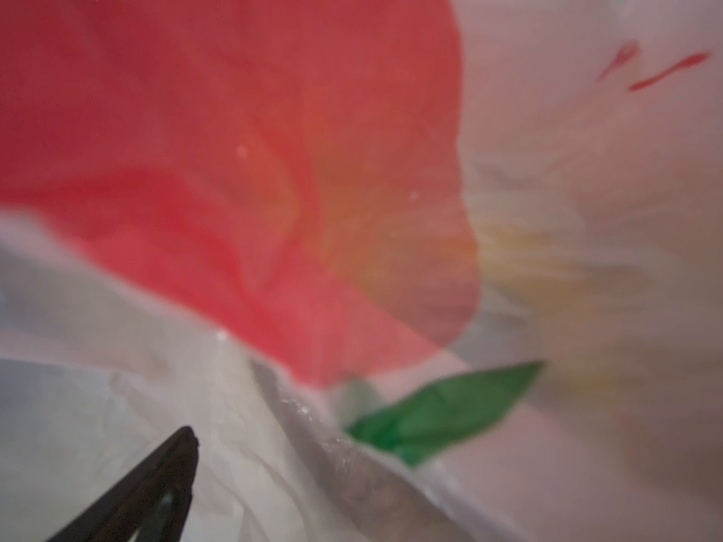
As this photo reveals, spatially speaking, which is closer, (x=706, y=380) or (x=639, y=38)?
(x=706, y=380)

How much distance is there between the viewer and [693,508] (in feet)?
0.43

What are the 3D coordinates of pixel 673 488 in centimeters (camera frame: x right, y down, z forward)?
(13.0, 8.5, 13.4)

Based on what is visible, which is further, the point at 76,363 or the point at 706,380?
the point at 76,363

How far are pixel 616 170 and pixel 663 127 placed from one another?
0.098 ft

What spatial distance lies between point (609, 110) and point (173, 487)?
232 mm

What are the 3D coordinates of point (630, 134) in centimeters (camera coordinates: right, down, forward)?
(13.3, -6.3, 15.7)

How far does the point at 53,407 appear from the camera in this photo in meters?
0.19

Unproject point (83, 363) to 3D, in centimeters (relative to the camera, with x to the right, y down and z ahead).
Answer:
(-17.9, 5.5, 18.7)

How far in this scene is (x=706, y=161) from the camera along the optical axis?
5.91 inches

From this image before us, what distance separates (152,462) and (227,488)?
0.12 meters

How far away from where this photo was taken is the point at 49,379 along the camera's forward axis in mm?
189

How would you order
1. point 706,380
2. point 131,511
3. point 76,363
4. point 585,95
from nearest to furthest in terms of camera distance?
1. point 131,511
2. point 706,380
3. point 585,95
4. point 76,363

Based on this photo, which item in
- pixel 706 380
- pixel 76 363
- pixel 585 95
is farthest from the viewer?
pixel 76 363

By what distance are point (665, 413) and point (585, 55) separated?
0.17m

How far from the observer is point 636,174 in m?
0.15

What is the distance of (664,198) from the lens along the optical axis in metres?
0.15

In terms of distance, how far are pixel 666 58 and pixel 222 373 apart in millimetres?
281

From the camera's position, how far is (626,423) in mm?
140

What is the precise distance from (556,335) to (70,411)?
284mm

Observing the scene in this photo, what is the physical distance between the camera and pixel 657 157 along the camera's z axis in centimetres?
15.3

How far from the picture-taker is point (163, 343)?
0.18 meters

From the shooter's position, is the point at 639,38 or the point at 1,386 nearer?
the point at 639,38
